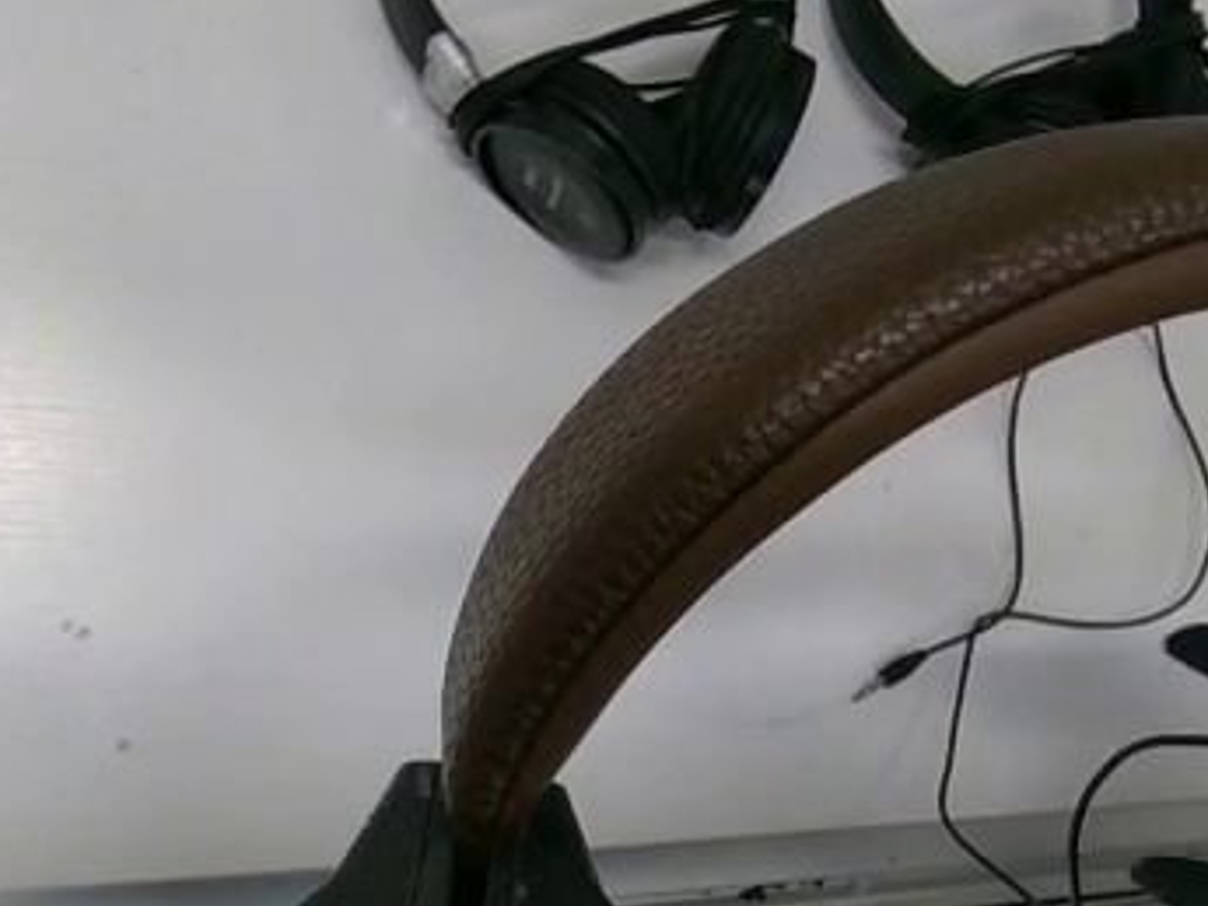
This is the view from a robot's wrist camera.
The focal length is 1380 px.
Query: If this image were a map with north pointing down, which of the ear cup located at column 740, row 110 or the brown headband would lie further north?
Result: the brown headband
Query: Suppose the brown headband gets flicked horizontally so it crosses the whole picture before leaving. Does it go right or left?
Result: left
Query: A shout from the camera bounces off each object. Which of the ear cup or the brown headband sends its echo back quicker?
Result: the brown headband
